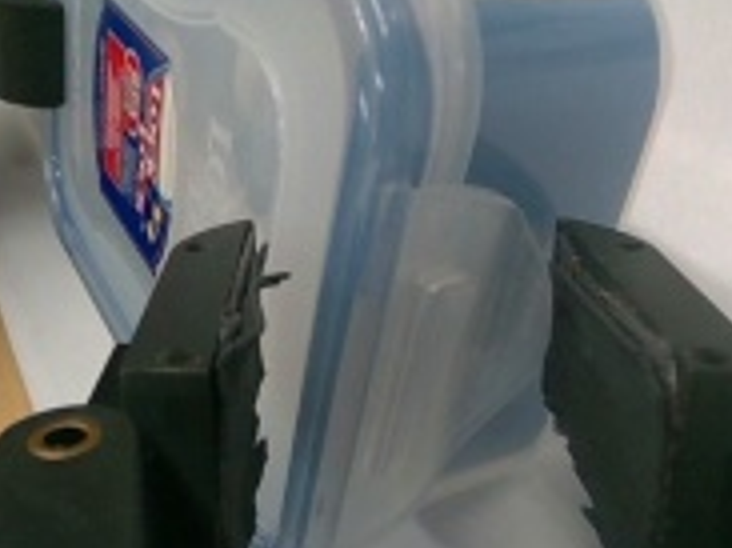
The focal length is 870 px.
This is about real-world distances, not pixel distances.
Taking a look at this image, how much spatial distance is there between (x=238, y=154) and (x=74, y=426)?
5.6 cm

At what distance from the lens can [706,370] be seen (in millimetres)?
72

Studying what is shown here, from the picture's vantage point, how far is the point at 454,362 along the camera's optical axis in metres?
0.106

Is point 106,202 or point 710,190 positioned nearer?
point 710,190

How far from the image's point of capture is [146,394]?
0.070m

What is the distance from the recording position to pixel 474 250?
9.7 centimetres

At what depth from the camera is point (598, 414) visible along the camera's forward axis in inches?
3.51

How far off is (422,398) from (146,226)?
0.083m

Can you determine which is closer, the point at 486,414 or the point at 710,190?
the point at 486,414

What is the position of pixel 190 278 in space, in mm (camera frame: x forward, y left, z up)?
(85, 17, 0)

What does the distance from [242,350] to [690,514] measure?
0.137ft

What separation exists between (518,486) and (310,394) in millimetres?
62

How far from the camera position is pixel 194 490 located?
0.072m

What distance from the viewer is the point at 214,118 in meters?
0.124

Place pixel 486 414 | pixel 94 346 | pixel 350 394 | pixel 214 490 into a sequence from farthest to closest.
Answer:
pixel 94 346
pixel 486 414
pixel 350 394
pixel 214 490

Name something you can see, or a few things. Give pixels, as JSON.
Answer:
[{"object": "container", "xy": [246, 22]}]

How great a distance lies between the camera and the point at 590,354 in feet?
0.296

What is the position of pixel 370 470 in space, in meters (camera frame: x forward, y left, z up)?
(0.107, 0.000, -0.024)
